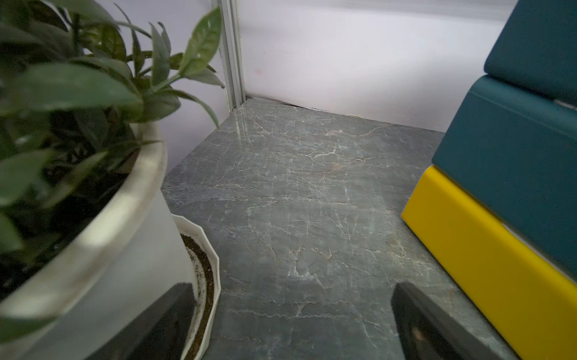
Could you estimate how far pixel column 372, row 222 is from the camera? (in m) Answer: 0.246 m.
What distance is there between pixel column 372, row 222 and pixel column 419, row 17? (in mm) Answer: 313 mm.
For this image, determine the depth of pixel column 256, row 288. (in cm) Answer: 19.4 cm.
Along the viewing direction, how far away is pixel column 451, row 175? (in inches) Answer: 7.0 in.
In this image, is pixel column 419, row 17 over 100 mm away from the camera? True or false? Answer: True.
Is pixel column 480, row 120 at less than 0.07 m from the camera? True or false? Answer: False.
